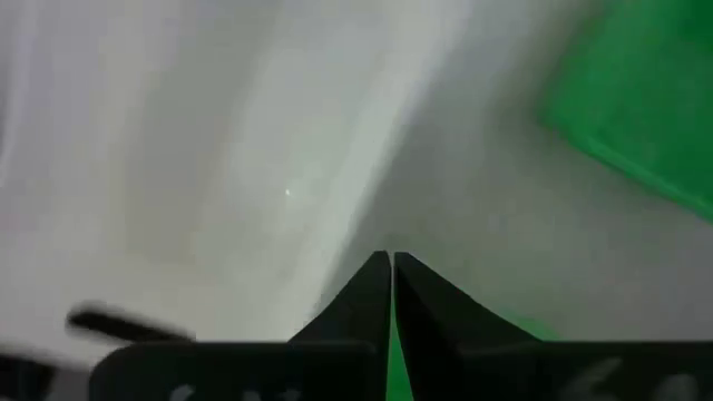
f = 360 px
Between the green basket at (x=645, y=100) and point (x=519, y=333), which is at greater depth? the green basket at (x=645, y=100)
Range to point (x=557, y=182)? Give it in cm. about 23.0 cm
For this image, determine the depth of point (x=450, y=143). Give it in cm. about 21.6 cm
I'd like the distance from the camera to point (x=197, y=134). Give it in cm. about 20.1 cm
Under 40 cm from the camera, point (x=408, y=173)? yes
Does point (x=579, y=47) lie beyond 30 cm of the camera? no
